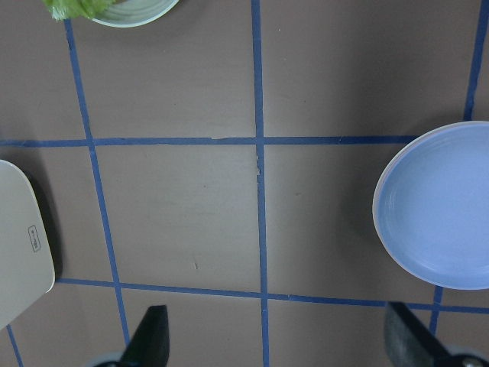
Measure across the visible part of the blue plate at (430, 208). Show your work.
True size ≈ 18.7 cm
Edge pixels: (430, 131), (430, 282)
Size in the image = 282 − 131 = 151 px
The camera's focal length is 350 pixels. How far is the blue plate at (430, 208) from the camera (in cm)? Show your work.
Distance from the camera = focal length × true size ÷ size in the image = 350 × 18.7 ÷ 151 = 43.3 cm
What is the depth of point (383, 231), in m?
0.44
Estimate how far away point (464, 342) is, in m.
0.50
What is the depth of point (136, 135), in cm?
48.3
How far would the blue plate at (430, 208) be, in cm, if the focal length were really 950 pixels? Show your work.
Distance from the camera = focal length × true size ÷ size in the image = 950 × 18.7 ÷ 151 = 117.6 cm
